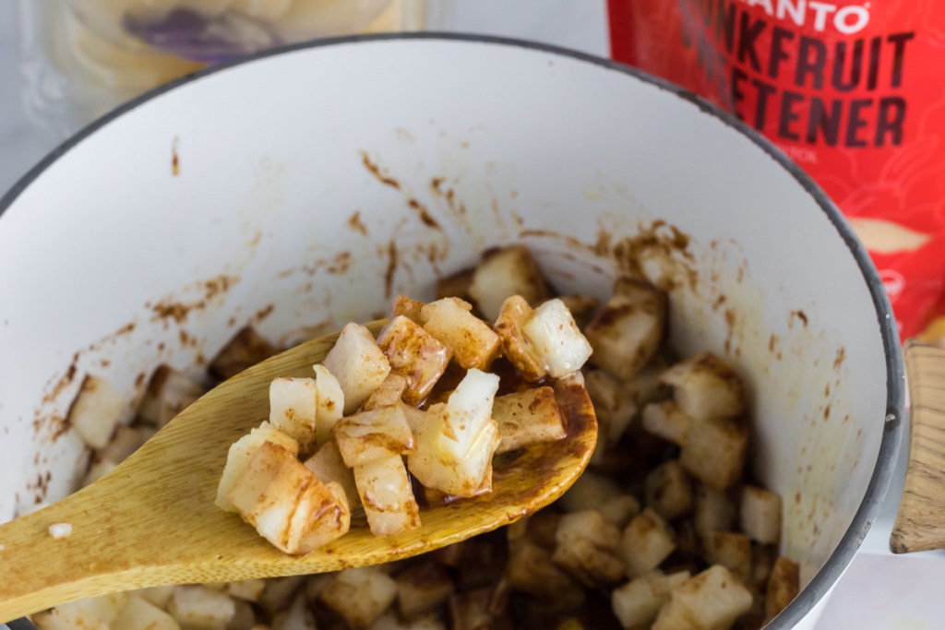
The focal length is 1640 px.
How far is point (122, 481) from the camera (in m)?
0.278
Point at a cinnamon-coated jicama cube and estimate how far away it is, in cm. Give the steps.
Pixel: (289, 502)
Edges: (245, 471), (340, 536)
Span in the image = sqrt((340 - 245)^2 + (536 - 471)^2) = 115 px
True span ≈ 1.8 cm
Depth = focal length * true span / span in the image = 1640 * 1.8 / 115 = 25.7 cm
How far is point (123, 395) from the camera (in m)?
0.340
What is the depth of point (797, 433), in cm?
31.3
